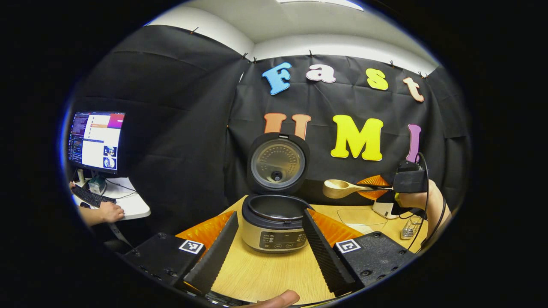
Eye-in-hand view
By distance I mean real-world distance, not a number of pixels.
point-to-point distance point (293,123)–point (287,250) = 75 centimetres
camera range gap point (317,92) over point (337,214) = 20 centimetres
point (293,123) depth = 82 centimetres
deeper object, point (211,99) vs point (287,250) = point (211,99)
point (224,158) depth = 93 centimetres
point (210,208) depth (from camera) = 84 centimetres
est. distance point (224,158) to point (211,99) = 50 centimetres
